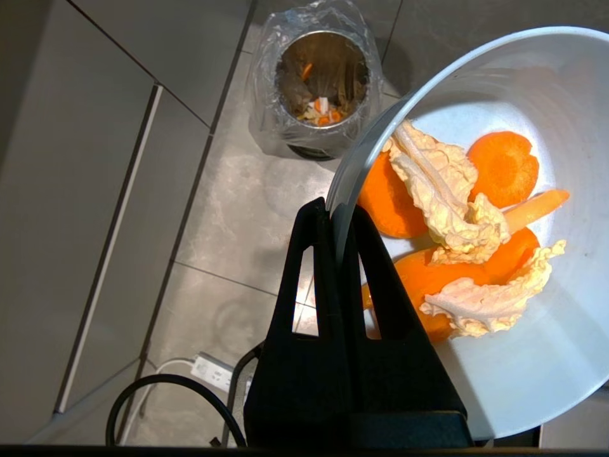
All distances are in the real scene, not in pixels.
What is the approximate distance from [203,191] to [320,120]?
360 mm

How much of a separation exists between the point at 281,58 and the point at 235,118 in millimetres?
325

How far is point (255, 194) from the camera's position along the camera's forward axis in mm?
1098

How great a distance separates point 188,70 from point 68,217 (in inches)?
14.83

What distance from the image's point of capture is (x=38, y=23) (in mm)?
385

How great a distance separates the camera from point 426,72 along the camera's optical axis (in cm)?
108.3

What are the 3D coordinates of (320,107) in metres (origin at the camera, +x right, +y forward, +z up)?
(0.039, 1.055, 0.309)

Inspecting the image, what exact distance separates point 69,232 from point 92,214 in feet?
0.169

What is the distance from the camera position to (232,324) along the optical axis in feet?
3.622

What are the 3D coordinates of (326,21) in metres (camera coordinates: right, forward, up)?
(0.042, 0.801, 0.403)

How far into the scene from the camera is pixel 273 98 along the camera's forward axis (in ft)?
2.618

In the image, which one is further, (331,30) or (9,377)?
(331,30)

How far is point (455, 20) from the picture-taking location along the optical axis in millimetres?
1082

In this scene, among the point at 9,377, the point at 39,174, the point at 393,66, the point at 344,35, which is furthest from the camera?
the point at 393,66

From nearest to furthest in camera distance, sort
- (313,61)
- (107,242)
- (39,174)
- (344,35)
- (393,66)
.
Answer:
(39,174), (107,242), (344,35), (313,61), (393,66)

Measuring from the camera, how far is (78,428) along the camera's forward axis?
0.762 m

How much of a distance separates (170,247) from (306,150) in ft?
1.381

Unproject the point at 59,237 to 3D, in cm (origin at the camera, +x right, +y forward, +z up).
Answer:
(-32.2, 52.8, -1.1)

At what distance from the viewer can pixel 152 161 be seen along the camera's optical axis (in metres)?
0.732

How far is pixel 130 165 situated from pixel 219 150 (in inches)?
17.49

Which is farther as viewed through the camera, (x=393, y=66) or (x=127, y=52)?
(x=393, y=66)

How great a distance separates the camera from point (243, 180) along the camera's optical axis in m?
1.098

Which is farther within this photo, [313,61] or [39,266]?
[313,61]
